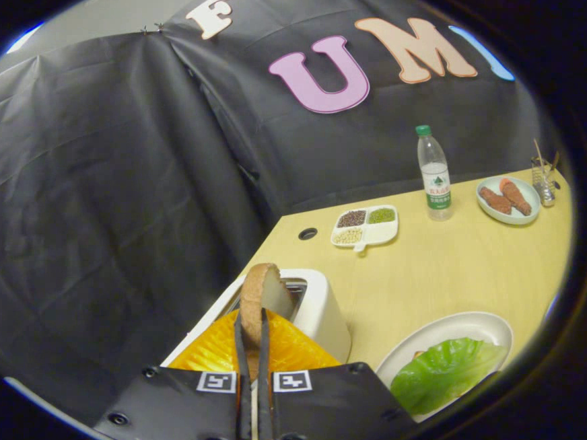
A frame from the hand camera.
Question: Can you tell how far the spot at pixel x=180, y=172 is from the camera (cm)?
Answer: 61.5

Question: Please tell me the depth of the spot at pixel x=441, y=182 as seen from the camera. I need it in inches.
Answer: 15.8

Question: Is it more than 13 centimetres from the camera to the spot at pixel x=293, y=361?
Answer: No.

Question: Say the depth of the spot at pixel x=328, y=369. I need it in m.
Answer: 0.066

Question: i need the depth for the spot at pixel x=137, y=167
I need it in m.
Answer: 0.491

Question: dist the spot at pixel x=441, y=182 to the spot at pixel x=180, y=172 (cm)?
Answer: 71.7

